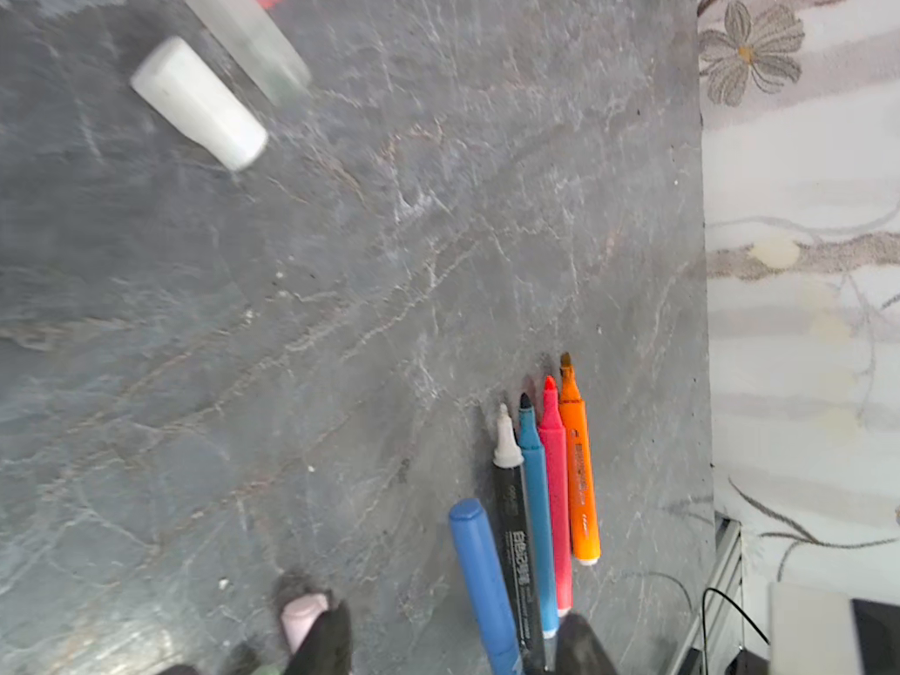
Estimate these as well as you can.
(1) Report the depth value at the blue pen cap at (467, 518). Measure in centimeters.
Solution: 19.3
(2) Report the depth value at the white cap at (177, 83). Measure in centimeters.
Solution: 14.4
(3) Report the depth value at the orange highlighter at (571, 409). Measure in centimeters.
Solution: 32.7
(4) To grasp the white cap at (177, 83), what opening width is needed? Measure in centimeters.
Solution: 1.6
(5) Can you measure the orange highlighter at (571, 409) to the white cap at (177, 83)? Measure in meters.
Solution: 0.252
